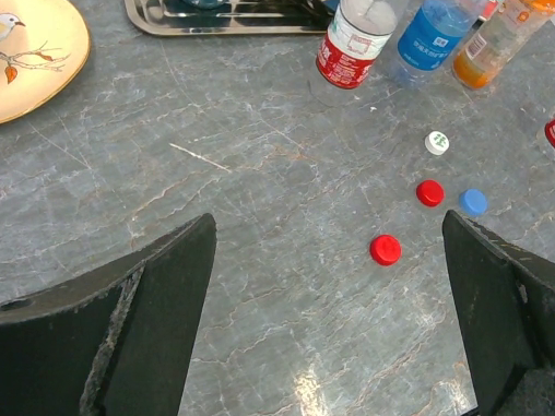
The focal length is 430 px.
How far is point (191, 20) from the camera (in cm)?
52.0
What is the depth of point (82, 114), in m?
0.417
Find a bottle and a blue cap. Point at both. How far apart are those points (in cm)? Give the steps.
Bottle: pixel (532, 0), depth: about 51.2 cm
Blue cap: pixel (472, 201), depth: about 51.8 cm
Gap across the image: about 25.3 cm
Depth gap = 51.8 - 51.2 = 0.6 cm
Distance = sqrt(gap across the image^2 + depth gap^2) = sqrt(25.3^2 + 0.6^2) = 25.3 cm
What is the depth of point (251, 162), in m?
0.455
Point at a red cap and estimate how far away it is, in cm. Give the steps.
Position in the image: (385, 248)
Edges: (370, 250), (400, 250)
Size in the image = 400 - 370 = 30 px
True size: about 3.2 cm
Depth = focal length * true size / size in the image = 430 * 3.2 / 30 = 45.9 cm
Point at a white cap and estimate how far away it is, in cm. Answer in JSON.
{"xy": [435, 142], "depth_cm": 54.9}
